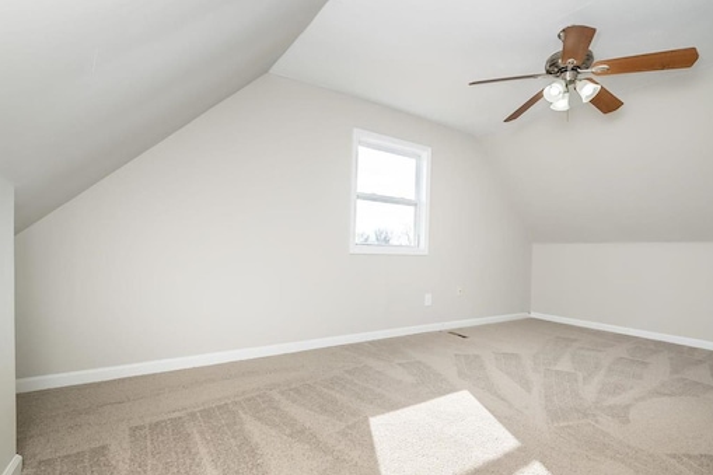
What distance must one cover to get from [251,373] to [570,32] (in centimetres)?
295

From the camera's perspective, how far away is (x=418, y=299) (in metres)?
3.78

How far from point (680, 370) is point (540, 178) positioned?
243 centimetres

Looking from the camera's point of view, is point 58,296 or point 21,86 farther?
point 58,296

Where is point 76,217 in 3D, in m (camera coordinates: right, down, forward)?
(-1.81, -0.12, 2.44)

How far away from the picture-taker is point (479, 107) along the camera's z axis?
3382 mm

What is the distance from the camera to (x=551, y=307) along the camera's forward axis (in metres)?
4.52

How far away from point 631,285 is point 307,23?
14.2ft

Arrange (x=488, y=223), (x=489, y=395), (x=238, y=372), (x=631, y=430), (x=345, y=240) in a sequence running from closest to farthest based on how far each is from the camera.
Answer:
(x=631, y=430) < (x=489, y=395) < (x=238, y=372) < (x=345, y=240) < (x=488, y=223)

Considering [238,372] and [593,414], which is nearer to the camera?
[593,414]

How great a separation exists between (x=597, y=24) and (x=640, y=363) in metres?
2.66

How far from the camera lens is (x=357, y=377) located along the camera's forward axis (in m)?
2.41

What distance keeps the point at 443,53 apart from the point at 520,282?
344 cm

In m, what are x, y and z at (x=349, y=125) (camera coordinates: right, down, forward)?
(-0.04, -1.10, 3.42)

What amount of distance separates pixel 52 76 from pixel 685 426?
9.82ft

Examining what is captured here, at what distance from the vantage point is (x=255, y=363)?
2731 millimetres

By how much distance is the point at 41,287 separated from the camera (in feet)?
7.72

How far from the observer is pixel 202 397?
2122mm

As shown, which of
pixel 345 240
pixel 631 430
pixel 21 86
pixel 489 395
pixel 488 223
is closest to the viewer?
pixel 21 86

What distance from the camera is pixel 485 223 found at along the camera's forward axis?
437cm

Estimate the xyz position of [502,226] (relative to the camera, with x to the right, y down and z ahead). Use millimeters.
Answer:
(2058, -150, 4544)

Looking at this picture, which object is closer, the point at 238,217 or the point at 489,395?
the point at 489,395

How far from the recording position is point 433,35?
7.68 feet
